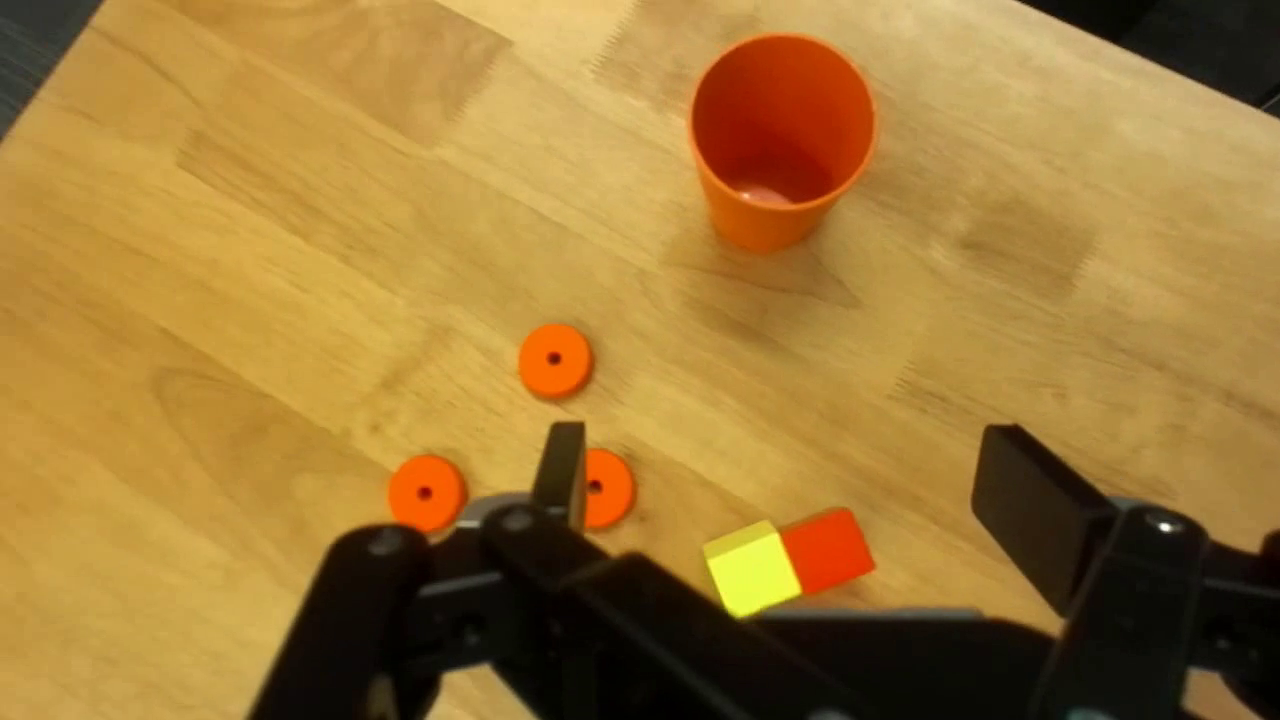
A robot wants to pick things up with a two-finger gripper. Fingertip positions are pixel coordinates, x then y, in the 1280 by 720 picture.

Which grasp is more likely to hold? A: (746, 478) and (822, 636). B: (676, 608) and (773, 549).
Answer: A

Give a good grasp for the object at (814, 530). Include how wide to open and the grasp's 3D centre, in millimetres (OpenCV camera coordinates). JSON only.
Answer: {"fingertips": [[766, 498], [797, 614]], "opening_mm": 54, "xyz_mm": [64, 89, 340]}

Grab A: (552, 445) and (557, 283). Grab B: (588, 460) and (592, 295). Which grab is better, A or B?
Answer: A

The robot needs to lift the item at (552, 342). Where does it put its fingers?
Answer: [[515, 407], [600, 320]]

